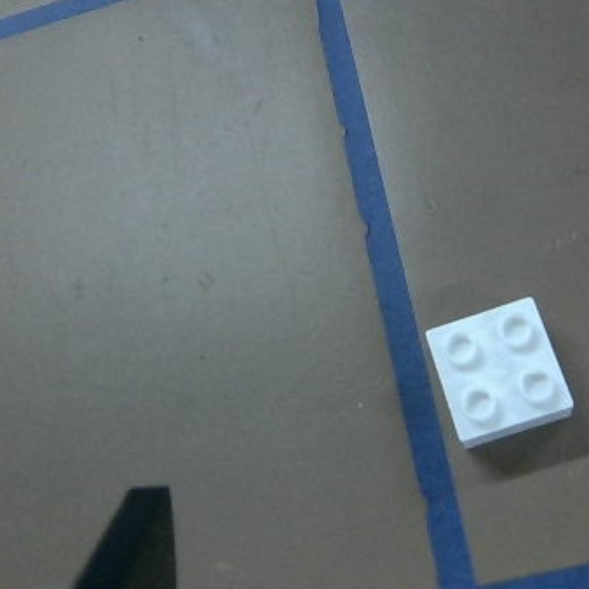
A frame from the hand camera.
Along the tool's pointing axis, how far past the tip is the block? I need it in cm. No need to be exact. Digits only.
6
Checking alignment with the block: does the arm go left or right?
right
